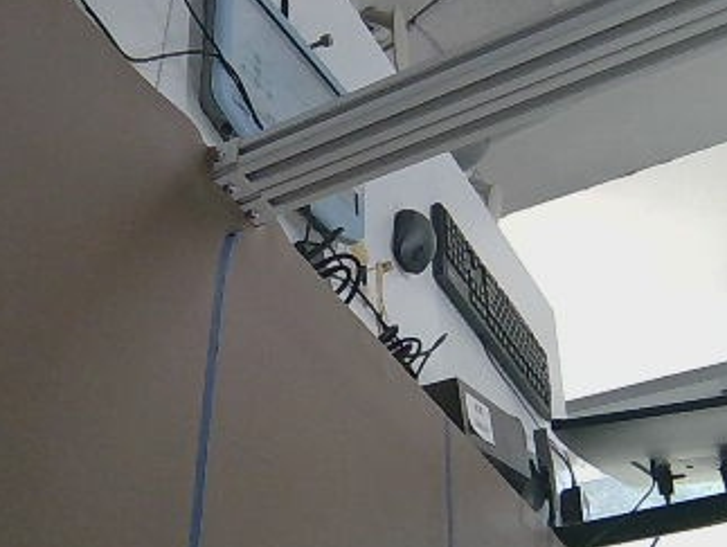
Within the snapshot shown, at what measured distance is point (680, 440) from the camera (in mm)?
1347

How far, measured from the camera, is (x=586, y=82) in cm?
69.7

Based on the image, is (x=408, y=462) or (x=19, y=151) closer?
(x=19, y=151)

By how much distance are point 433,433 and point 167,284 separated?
0.43 m

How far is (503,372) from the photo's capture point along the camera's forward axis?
1.67 meters

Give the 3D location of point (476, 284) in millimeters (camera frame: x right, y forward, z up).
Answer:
(168, 1610, -18)

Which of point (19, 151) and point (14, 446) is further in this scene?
point (19, 151)

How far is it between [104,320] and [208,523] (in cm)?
14.6

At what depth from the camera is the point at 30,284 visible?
22.02 inches

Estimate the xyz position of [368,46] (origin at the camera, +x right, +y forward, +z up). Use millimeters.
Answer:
(4, 1539, 324)

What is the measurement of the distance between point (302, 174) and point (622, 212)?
2067 millimetres

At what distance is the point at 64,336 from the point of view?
0.57 metres

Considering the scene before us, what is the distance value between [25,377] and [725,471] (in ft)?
3.77

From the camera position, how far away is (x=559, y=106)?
0.71 meters

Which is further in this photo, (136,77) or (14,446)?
(136,77)

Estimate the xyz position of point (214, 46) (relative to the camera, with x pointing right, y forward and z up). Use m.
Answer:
(-0.146, 1.032, 0.222)

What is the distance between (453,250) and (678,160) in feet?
3.91

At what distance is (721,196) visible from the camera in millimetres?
2677

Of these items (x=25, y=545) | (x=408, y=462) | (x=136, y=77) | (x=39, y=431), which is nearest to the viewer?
(x=25, y=545)

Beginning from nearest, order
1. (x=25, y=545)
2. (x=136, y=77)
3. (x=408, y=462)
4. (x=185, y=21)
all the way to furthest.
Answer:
(x=25, y=545), (x=136, y=77), (x=408, y=462), (x=185, y=21)

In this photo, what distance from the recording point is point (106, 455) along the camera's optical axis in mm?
573

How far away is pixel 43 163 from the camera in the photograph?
1.976ft

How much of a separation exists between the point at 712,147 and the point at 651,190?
175 millimetres
